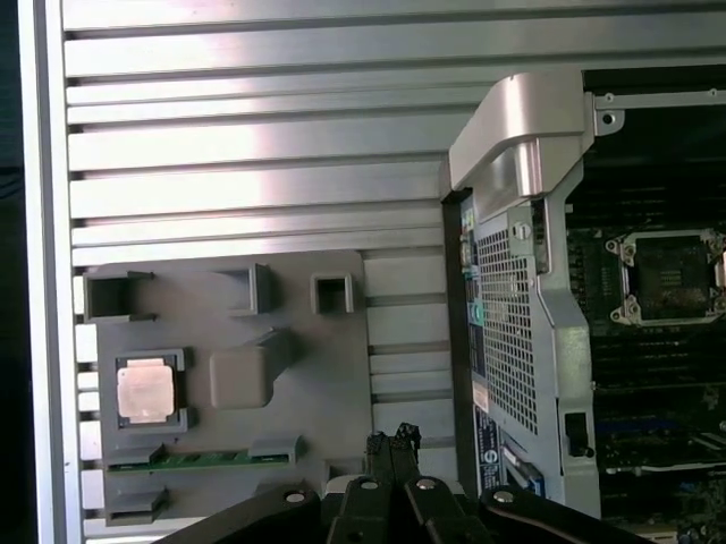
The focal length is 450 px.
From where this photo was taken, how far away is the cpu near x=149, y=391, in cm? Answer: About 34.6 cm.
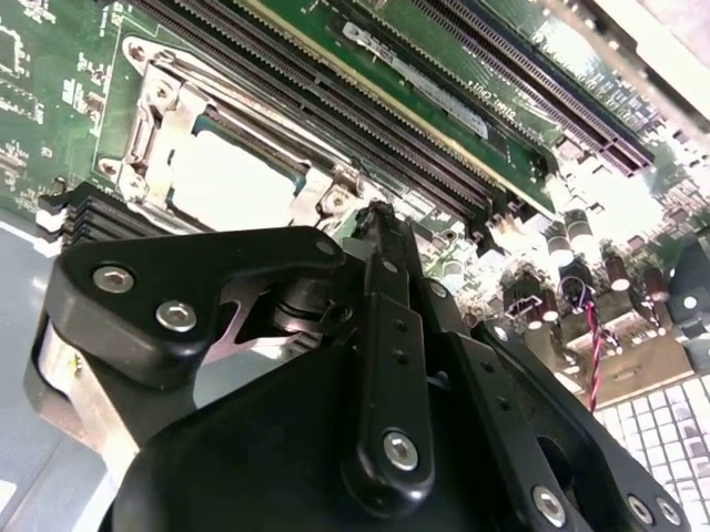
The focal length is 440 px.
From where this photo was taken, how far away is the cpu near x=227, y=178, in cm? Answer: About 16.2 cm.
